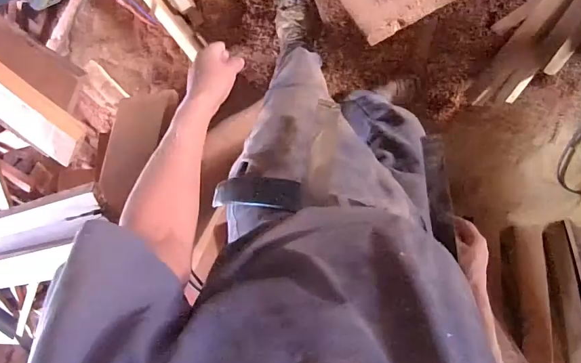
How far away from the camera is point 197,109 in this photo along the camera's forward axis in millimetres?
511

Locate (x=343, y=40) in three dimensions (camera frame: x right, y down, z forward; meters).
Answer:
(0.158, -0.429, 1.222)

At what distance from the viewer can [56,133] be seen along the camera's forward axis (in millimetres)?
527

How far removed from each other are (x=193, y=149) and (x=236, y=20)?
0.85 m

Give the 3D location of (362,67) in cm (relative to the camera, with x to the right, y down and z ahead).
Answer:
(23.4, -37.1, 131.6)

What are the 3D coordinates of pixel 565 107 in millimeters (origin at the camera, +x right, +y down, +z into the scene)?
(928, -234, 1179)

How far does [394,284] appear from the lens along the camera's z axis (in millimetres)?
329

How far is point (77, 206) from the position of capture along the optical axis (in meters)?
0.70

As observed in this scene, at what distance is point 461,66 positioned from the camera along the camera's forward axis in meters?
1.25

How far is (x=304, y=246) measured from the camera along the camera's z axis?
1.256ft

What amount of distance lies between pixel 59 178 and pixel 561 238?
1.94 meters

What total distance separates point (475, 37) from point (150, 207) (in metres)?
1.19

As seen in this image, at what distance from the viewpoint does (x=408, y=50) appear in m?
1.29

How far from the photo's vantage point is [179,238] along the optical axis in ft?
1.32

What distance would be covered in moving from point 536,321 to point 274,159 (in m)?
1.24

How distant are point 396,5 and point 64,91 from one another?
756mm

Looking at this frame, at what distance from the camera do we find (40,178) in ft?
5.21
